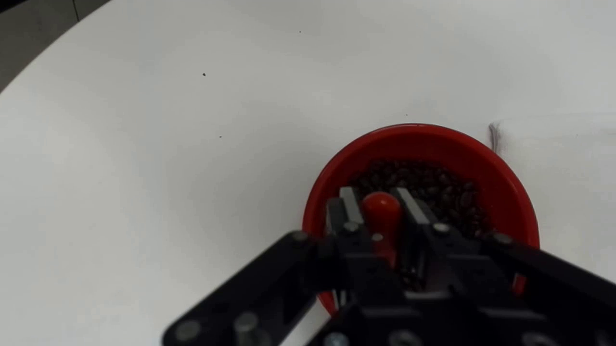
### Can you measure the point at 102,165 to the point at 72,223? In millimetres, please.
I'd say 57 millimetres.

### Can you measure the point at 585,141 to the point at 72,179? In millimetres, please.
I'd say 439 millimetres.

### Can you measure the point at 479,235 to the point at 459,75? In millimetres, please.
I'd say 142 millimetres.

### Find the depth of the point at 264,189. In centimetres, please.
Close to 30.8 centimetres.

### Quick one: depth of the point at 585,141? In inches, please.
About 11.3 inches from the camera.

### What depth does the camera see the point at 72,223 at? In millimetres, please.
312 millimetres or so.

